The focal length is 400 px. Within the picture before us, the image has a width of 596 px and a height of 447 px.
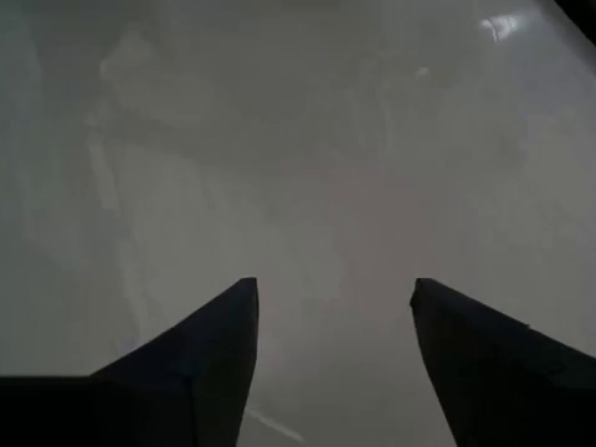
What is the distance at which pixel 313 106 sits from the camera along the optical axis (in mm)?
267

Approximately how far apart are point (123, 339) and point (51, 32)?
0.774 feet

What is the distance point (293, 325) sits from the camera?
0.709 feet

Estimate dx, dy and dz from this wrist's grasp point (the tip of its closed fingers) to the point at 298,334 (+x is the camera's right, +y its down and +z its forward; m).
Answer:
(-0.012, 0.040, 0.105)

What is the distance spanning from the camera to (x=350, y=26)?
0.292m

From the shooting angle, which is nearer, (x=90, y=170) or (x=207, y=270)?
(x=207, y=270)

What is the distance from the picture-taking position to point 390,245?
0.759ft

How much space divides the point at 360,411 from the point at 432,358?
123 mm

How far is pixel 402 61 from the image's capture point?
279 millimetres

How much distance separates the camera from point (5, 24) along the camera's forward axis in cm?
30.2

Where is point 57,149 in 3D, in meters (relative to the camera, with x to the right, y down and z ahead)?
(-0.155, -0.048, 0.261)

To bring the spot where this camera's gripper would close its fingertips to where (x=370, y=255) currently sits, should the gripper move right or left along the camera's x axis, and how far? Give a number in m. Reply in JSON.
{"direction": "right", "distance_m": 0.029}

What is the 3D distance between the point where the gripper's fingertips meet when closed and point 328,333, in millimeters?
112

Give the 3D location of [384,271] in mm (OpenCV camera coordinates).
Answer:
(48, 27, 226)

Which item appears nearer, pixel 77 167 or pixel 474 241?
pixel 474 241

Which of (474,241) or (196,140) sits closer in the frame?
(474,241)

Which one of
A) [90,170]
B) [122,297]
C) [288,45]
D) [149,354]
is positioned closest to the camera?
[149,354]

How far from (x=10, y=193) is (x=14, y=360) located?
102 mm

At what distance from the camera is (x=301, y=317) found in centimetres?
21.8

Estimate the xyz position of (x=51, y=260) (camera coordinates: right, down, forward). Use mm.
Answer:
(-142, 21, 233)

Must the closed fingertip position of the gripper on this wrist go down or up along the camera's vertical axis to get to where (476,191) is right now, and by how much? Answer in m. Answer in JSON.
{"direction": "up", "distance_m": 0.038}

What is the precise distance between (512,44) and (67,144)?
0.312m

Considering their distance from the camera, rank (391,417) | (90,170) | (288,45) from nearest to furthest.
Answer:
(391,417) < (90,170) < (288,45)

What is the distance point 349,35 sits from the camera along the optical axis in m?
0.289

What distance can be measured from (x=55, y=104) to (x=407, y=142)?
0.777ft

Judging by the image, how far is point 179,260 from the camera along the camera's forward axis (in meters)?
0.231

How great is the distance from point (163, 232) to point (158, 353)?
0.182 m
